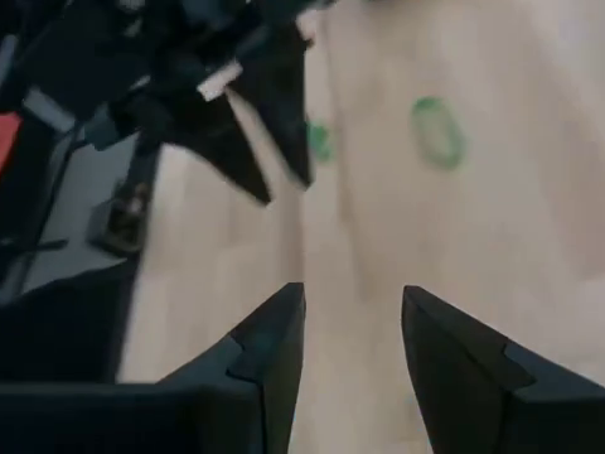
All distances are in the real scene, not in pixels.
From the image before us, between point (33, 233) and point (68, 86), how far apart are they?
2.391 m

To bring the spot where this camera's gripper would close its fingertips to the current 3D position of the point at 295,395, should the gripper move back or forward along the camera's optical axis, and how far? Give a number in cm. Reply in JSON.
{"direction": "back", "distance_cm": 1.7}

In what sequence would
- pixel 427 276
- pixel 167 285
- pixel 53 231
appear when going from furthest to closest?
pixel 53 231
pixel 167 285
pixel 427 276

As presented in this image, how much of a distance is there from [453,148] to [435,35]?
144 millimetres

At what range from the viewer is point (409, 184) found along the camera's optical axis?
1.095 feet

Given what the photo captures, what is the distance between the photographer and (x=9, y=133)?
228.2cm

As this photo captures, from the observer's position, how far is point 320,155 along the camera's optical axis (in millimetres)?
393

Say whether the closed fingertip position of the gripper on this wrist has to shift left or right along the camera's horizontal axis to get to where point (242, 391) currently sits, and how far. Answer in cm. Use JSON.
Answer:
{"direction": "left", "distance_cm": 2.3}

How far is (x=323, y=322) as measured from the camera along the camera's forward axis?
31.0 centimetres

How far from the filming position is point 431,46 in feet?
1.306

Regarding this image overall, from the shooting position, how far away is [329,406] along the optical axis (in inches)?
10.94

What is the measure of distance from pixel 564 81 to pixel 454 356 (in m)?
0.332

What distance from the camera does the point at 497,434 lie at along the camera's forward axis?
0.061m

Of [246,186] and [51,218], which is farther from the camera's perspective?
[51,218]

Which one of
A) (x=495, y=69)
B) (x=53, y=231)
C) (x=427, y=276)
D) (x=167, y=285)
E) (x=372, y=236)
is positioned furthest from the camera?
(x=53, y=231)

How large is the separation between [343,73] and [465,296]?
0.274 metres

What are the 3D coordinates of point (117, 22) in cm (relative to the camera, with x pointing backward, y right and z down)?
(-15.6, -6.9, -7.7)

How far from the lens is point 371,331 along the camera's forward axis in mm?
290

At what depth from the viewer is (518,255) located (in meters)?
0.269

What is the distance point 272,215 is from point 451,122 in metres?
0.177

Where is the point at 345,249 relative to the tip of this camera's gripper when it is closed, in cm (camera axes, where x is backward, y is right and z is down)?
(-22.3, 2.0, -0.1)

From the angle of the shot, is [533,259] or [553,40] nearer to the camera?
[533,259]

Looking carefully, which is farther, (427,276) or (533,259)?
(427,276)

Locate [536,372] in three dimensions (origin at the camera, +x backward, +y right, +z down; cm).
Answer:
(-6.1, 3.6, 2.2)

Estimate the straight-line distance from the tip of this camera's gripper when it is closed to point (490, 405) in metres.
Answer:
0.049

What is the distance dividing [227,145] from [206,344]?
0.601 feet

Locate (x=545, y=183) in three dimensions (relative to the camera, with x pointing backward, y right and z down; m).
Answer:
(-0.284, 0.173, -0.031)
